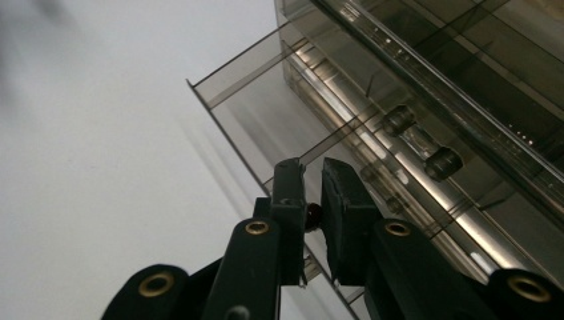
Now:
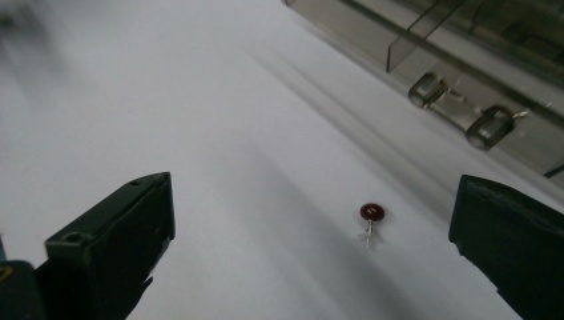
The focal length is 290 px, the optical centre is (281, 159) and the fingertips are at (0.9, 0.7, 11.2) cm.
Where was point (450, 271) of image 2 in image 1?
out of view
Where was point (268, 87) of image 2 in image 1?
[191, 163]
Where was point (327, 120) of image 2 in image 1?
[231, 204]
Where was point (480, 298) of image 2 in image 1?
out of view
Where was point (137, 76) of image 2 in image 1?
[81, 126]
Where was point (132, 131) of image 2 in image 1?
[69, 180]
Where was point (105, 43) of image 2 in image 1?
[56, 83]
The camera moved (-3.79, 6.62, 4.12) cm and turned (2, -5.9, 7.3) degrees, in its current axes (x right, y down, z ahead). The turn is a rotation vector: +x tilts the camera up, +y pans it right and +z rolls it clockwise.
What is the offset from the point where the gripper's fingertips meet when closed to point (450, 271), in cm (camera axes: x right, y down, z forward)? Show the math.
Same point in image 1: out of view, so can't triangulate
Depth ≈ 12.4 cm
Right of the camera = (x - centre x) × depth / focal length = (450 - 281) × 12.4 / 290 = 7.2 cm
Down from the camera = (y - centre y) × depth / focal length = (271 - 159) × 12.4 / 290 = 4.8 cm
From the fingertips = (right, down, depth) - fingertips = (7.2, 4.8, 12.4) - (0.9, 0.7, 11.2) = (6.3, 4.1, 1.2) cm
Is that point where the fingertips would close? no
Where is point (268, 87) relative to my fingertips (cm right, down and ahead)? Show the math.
Same point in image 1: (191, 163)
Lens distortion: small
With the camera's turn undone = (191, 163) rotated by (-2, 5.9, -7.3) degrees = (224, 182)
Shift in y = 182 - 87 = 95 px
Pixels from centre = 182 - 159 = 23 px
Depth = (focal length × move down - pixels from centre × move ahead) / shift = (290 × 6.62 - 23 × 4.12) / 95 = (1919.8 - 94.76) / 95 = 1825.04 / 95 = 19.2 cm
Right of the camera = (x - centre x) × depth / focal length = (268 - 281) × 19.2 / 290 = -0.9 cm
Down from the camera = (y - centre y) × depth / focal length = (87 - 159) × 19.2 / 290 = -4.8 cm
From the fingertips = (right, down, depth) - fingertips = (-0.9, -4.8, 19.2) - (0.9, 0.7, 11.2) = (-1.8, -5.5, 8.0) cm
Is that point where the fingertips would close? no
